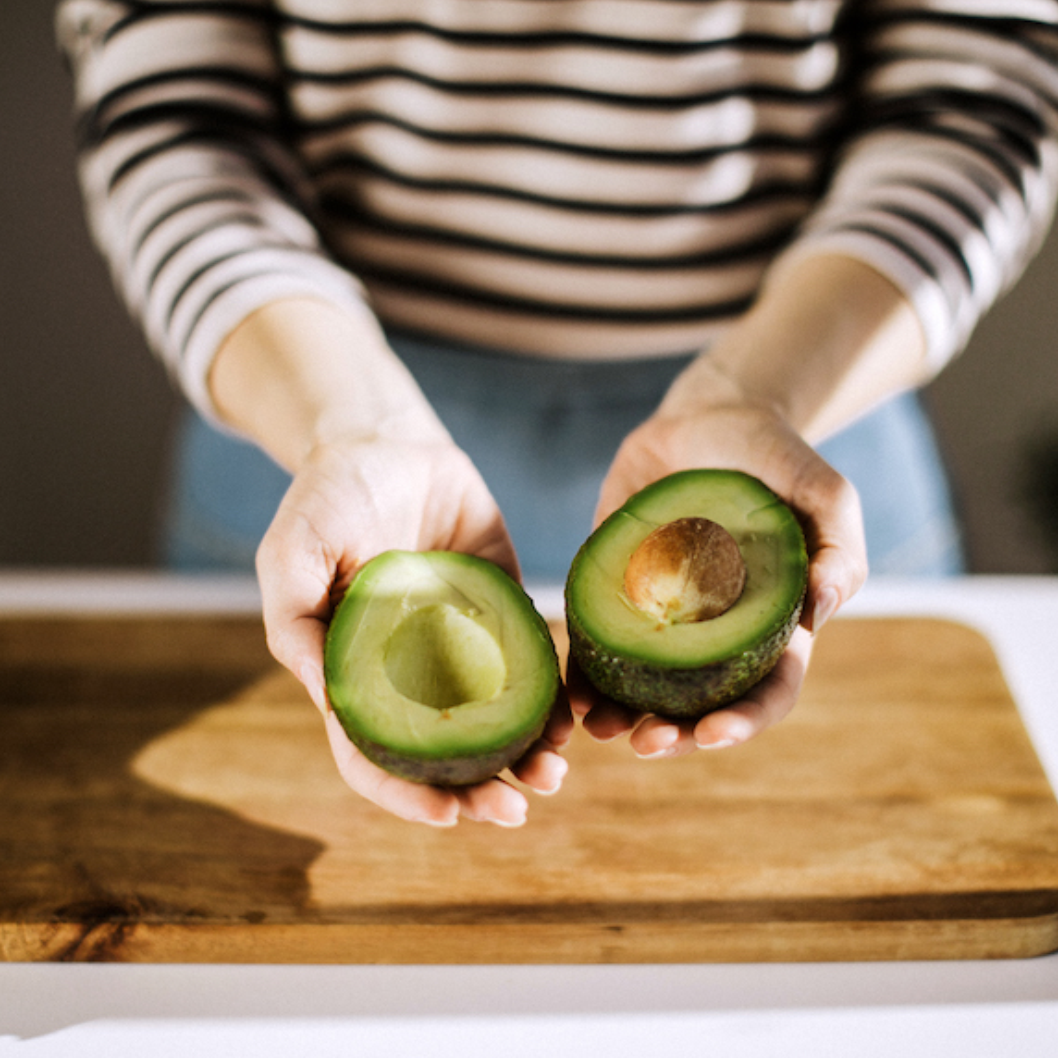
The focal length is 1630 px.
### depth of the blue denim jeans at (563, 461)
0.757 meters

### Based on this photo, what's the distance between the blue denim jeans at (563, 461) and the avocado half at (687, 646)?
0.244 meters

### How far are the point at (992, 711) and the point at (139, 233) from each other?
0.406 meters

